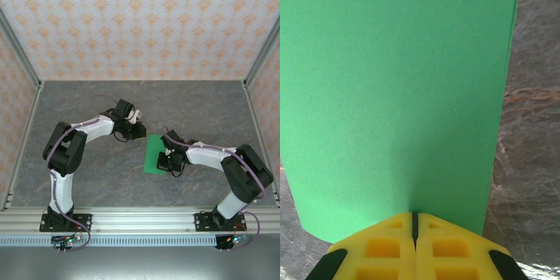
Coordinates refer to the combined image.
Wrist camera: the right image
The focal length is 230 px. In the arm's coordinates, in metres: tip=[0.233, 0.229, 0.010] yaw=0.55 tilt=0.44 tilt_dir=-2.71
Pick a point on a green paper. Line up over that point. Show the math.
Green paper: pixel (387, 105)
Where the gripper would land: (419, 223)
Offset right in the picture ≈ -0.011 m
Offset up in the picture ≈ 0.049 m
Picture right, in the arm's axes = (cos(yaw), sin(yaw)) = (cos(0.55), sin(0.55)) = (0.853, 0.523)
Picture up, in the arm's axes = (-sin(yaw), cos(yaw)) = (-0.523, 0.853)
Move = offset right × picture right + offset up × picture up = -0.011 × (0.853, 0.523) + 0.049 × (-0.523, 0.853) = (-0.035, 0.036) m
Target = tip + move = (0.233, 0.229) + (-0.035, 0.036) = (0.198, 0.265) m
Distance to move = √((-0.035)² + 0.036²) = 0.050 m
Lined up to begin with (within 0.02 m)? 0.050 ≥ 0.02, so no
